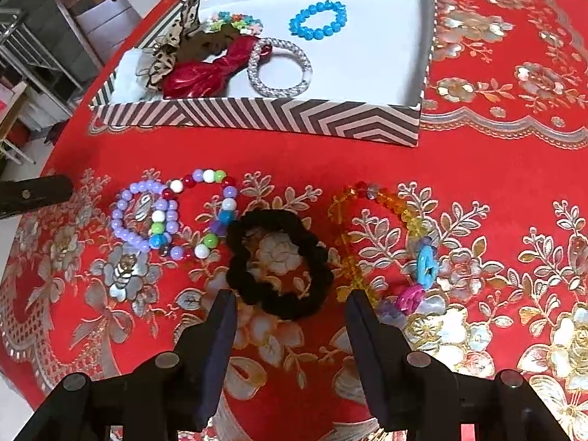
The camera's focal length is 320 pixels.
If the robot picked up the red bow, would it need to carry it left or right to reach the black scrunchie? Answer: right
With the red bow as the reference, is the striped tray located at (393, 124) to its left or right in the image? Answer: right
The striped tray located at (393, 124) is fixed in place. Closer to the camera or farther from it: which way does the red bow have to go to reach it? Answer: closer
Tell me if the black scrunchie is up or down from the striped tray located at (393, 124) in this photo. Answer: down
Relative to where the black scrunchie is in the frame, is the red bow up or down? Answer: up
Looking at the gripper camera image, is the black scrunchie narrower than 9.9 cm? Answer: yes
